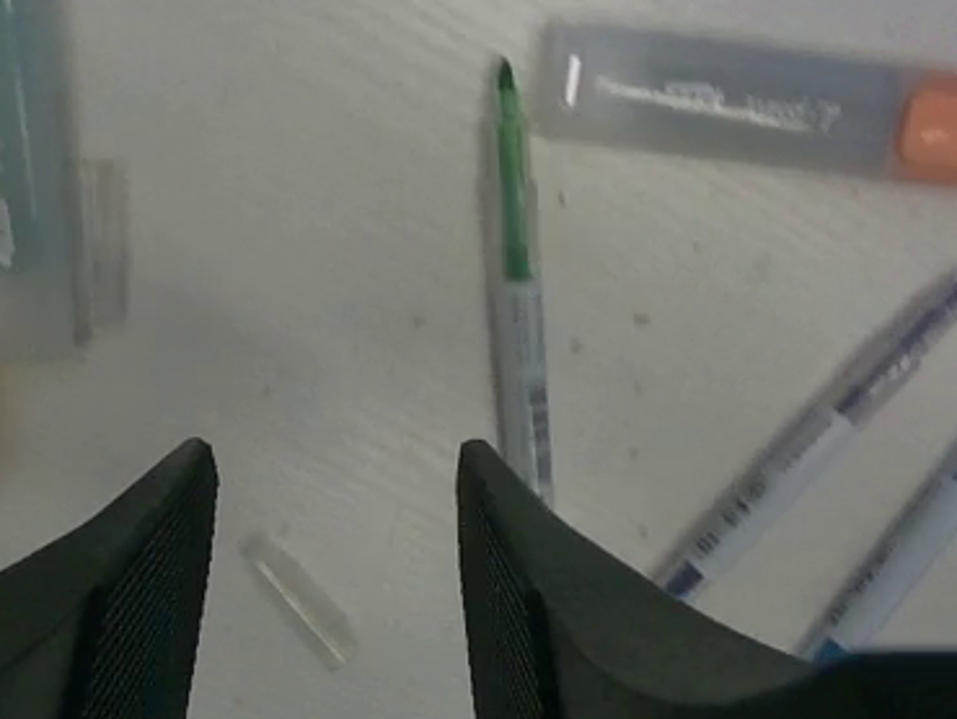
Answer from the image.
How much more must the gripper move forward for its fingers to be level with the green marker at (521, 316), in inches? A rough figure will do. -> Still 3 in.
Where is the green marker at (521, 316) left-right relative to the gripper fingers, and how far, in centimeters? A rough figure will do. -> About 4 cm to the right.
